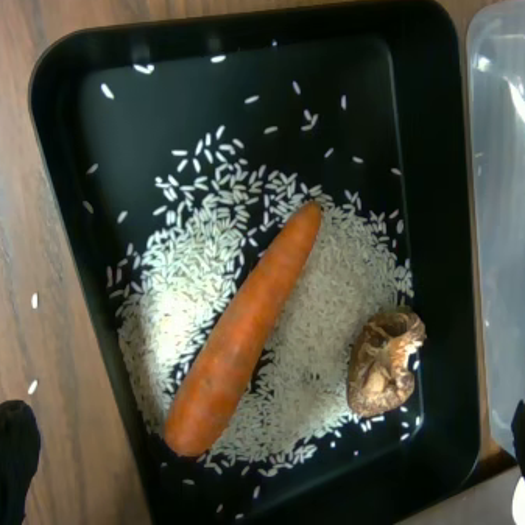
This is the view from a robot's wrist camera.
Suppose the fingertips of the gripper sit at the origin. Along the camera axes, x right, y down, z forward, where is the carrot, in m?
Answer:
(-0.029, 0.032, 0.139)
